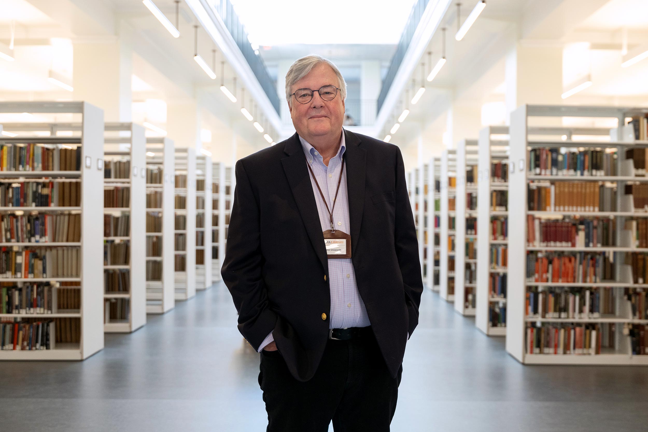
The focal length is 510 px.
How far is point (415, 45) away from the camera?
10031 millimetres

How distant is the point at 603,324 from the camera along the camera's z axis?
505 cm

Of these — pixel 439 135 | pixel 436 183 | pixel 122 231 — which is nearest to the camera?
pixel 122 231

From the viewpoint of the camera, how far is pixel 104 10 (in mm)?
7324

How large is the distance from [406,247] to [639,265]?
409cm

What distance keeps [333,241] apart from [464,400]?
2.76 metres

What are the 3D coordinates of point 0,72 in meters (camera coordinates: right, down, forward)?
(-7.08, -3.13, 11.13)

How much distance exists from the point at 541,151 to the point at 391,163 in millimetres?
3628

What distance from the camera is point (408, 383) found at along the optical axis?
14.0 ft

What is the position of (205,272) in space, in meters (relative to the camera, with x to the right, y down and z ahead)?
(-2.37, 1.13, 10.17)

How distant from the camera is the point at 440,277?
8883 mm

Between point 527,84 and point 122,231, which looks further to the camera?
point 527,84

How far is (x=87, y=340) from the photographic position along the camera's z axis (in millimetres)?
4945

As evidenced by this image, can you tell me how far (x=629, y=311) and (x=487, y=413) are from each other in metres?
2.20

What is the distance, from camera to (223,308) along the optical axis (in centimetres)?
785

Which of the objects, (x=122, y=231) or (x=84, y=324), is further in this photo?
(x=122, y=231)

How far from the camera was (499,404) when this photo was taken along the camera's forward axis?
3760 millimetres

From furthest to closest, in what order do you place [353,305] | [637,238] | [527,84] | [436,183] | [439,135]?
1. [439,135]
2. [436,183]
3. [527,84]
4. [637,238]
5. [353,305]

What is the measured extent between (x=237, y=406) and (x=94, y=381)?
1402 millimetres

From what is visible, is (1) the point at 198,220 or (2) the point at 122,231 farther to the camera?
(1) the point at 198,220

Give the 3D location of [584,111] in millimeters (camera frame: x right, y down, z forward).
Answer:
(2585, -1035, 5059)

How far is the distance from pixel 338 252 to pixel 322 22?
20.3 m

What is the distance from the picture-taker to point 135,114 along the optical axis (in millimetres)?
15492
